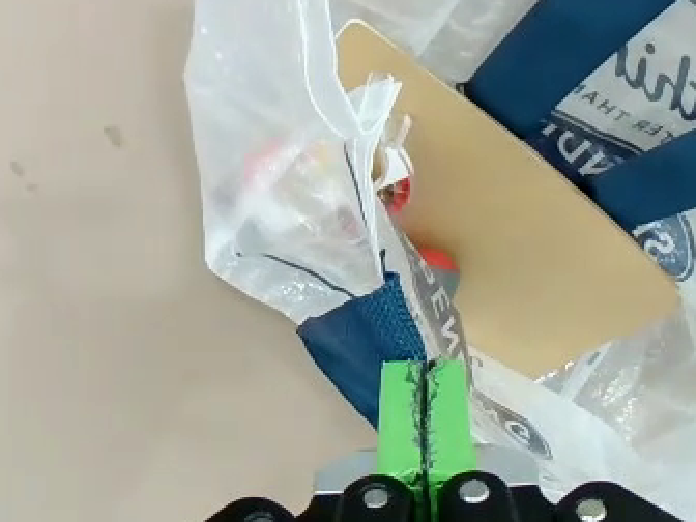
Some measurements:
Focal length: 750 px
Prompt: What depth would a depth sensor at the camera report for the spot at (152, 359)? I need it in cm. Round it.
Response: 42

Prompt: From where this photo was taken, how far away is the spot at (11, 429)? I need it in cm. Round it.
Response: 41

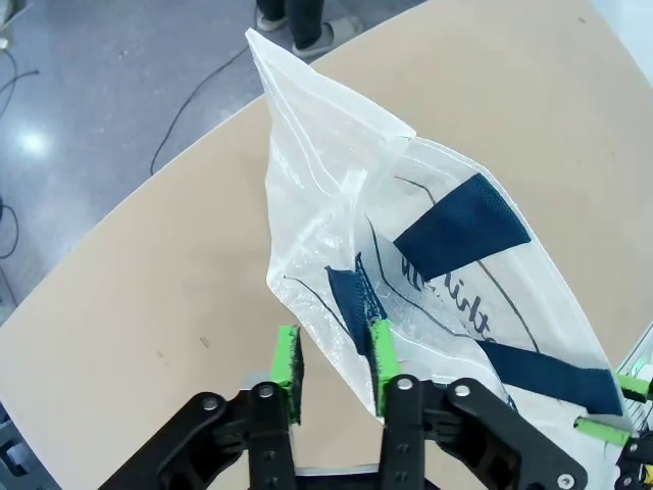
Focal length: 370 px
Prompt: What depth would a depth sensor at the camera report for the spot at (391, 100)? I need it in cm. Round it.
Response: 41

Prompt: From where this photo was taken, how far away is the spot at (533, 93)? I need it in cm. Round it.
Response: 42

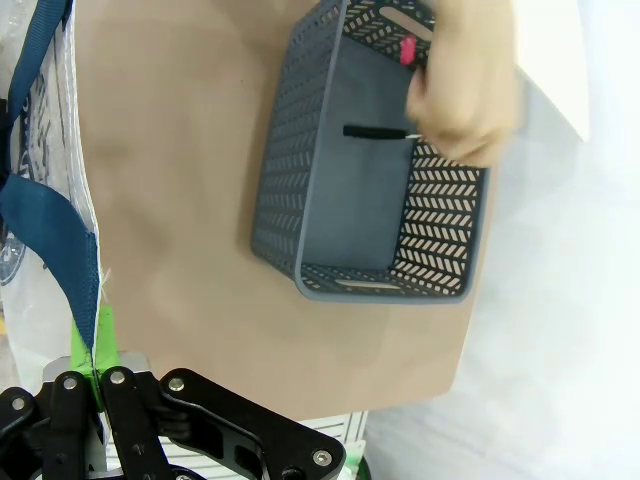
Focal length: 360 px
Prompt: What depth would a depth sensor at the camera report for the spot at (175, 392)? I need it in cm. Round it.
Response: 9

Prompt: From where this photo was taken, how far away is the spot at (311, 453)? I need it in cm. Round it.
Response: 8

